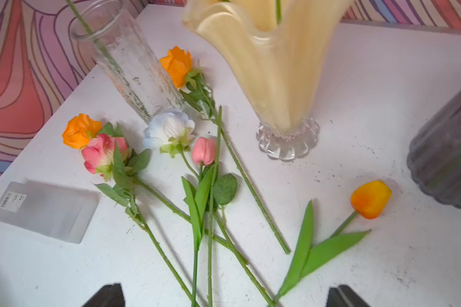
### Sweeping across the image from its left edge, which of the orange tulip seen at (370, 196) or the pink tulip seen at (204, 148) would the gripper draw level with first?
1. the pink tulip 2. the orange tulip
1. the pink tulip

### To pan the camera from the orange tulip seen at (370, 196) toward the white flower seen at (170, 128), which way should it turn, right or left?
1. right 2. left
2. left

